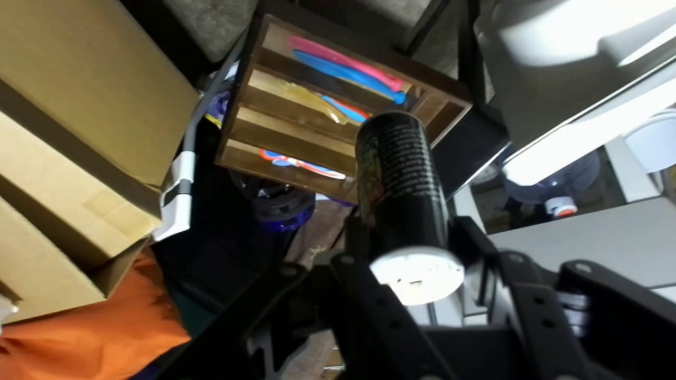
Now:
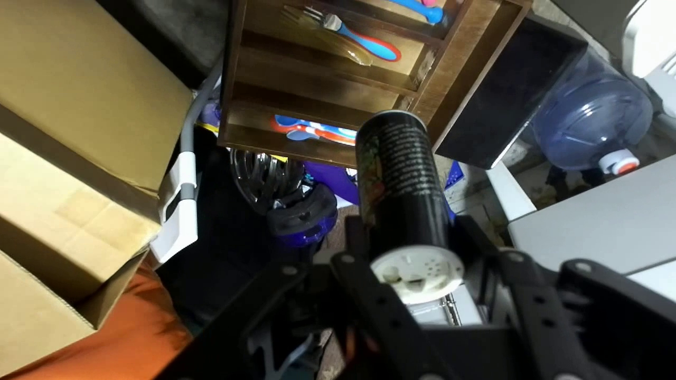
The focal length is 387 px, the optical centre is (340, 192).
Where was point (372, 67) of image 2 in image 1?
[346, 125]
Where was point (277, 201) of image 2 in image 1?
[262, 190]
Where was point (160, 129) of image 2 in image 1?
[169, 132]
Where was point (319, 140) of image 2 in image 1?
[299, 168]
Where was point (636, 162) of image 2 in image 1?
[573, 209]
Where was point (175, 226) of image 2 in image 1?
[172, 215]
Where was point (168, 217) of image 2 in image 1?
[166, 203]
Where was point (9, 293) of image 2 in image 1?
[43, 264]
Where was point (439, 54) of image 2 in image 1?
hidden
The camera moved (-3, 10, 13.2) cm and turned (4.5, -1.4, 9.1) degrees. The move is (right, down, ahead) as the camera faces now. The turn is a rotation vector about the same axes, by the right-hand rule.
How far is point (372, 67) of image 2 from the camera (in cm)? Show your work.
Same point in image 1: (346, 125)
Lens distortion: small
With the camera's turn undone = (346, 125) rotated by (-4.5, 1.4, -9.1) degrees = (347, 155)
Parallax in y = 155 - 67 = 88 px
Pixels from centre = 155 - 192 = -37 px
Depth = (focal length * move down - pixels from centre * move ahead) / parallax = (387 * 10 - (-37) * 13.2) / 88 = (3870 - (-488.4)) / 88 = 4358.4 / 88 = 49.5 cm
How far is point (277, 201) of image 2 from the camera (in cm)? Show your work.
Same point in image 1: (262, 190)
Lens distortion: small
With the camera's turn undone = (262, 190) rotated by (-4.5, 1.4, -9.1) degrees = (275, 232)
Parallax in y = 232 - 201 = 31 px
Pixels from centre = 232 - 192 = 40 px
Depth = (focal length * move down - pixels from centre * move ahead) / parallax = (387 * 10 - 40 * 13.2) / 31 = (3870 - 528) / 31 = 3342 / 31 = 107.8 cm
